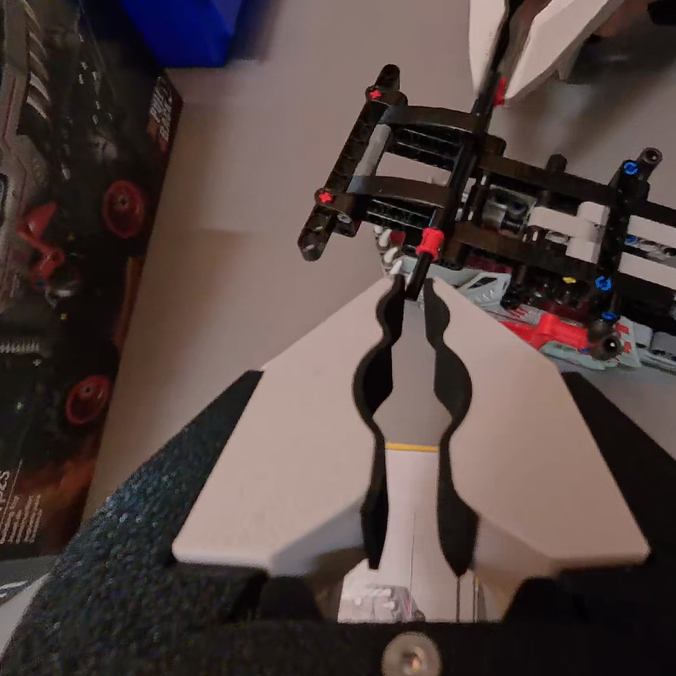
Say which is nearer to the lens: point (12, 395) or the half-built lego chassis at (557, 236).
the half-built lego chassis at (557, 236)

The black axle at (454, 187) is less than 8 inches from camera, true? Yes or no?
yes

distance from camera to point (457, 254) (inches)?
6 inches

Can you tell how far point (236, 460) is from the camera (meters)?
0.08 meters

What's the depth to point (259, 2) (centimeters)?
35 centimeters

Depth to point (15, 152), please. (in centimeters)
21 centimeters

